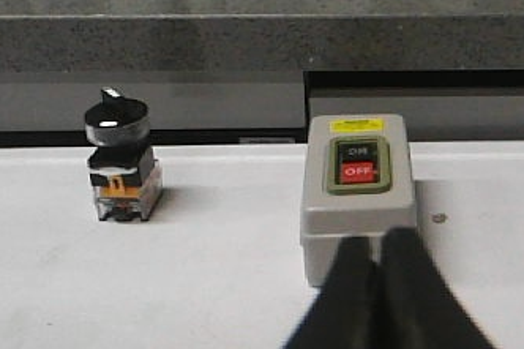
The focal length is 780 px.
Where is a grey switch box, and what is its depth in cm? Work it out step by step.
Pixel: (357, 176)
Edge pixels: (302, 202), (414, 197)
Apparent size = √((414 - 302)² + (202 - 197)²) = 112 px
Actual size ≈ 5.7 cm
Depth = focal length × actual size / apparent size = 780 × 5.7 / 112 = 39.7 cm
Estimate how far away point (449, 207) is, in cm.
47.8
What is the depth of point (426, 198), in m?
0.49
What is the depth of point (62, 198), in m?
0.48
